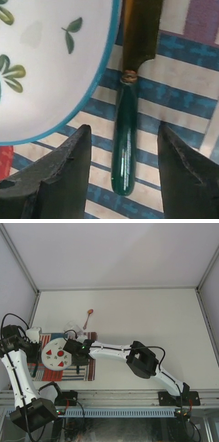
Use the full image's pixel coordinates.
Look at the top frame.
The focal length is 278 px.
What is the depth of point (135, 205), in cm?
18.2
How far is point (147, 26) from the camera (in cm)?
12.2
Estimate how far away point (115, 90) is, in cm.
14.8
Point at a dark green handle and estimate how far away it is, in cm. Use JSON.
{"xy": [125, 142], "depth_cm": 15.4}
